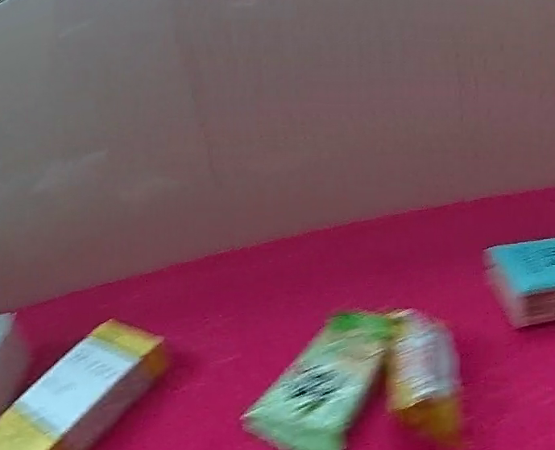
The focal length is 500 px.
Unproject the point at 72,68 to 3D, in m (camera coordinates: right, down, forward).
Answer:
(-0.149, -0.121, 0.333)

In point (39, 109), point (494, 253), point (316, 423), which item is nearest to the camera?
point (316, 423)

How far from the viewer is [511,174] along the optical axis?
1.287ft

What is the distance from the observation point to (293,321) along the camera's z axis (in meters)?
0.299

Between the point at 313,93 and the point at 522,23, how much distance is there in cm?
17.7

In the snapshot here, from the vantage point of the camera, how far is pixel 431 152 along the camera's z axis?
381mm

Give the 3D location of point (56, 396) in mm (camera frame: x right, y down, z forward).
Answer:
(-127, 90, 248)

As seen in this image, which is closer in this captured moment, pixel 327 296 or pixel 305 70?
pixel 327 296

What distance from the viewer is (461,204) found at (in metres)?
0.393

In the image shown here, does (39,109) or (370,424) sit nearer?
(370,424)

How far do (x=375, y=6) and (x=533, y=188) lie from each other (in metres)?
0.209

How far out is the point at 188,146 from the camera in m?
0.366

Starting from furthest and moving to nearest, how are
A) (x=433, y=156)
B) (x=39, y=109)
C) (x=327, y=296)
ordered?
(x=433, y=156), (x=39, y=109), (x=327, y=296)

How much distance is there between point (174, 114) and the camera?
355mm

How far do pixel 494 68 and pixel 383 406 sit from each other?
27.9cm

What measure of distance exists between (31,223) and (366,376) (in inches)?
11.76

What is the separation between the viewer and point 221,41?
337 mm

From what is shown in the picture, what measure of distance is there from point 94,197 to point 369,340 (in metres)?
0.243

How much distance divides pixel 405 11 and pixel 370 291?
0.680 feet

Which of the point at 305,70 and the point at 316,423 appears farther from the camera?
the point at 305,70

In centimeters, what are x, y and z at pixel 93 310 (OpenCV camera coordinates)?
(-14.6, 6.1, 36.8)

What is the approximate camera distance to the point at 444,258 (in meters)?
0.327

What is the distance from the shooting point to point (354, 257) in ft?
1.152
